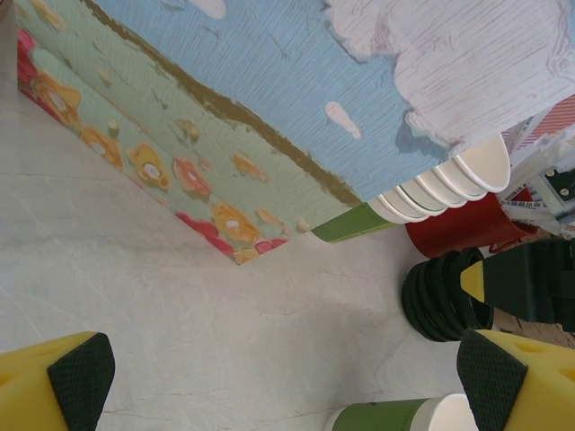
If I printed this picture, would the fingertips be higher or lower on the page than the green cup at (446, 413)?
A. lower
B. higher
B.
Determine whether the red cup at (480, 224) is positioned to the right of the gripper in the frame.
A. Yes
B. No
A.
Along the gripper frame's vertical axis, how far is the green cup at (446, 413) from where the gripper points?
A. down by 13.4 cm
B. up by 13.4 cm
A.
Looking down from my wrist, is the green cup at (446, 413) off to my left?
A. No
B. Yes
A.
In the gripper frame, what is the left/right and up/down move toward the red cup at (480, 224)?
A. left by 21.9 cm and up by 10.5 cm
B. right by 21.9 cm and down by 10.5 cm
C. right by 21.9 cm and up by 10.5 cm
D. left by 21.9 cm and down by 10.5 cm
B.
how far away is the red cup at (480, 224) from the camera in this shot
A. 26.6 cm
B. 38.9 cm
B.
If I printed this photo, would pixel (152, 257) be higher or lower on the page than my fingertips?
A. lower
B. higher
B.
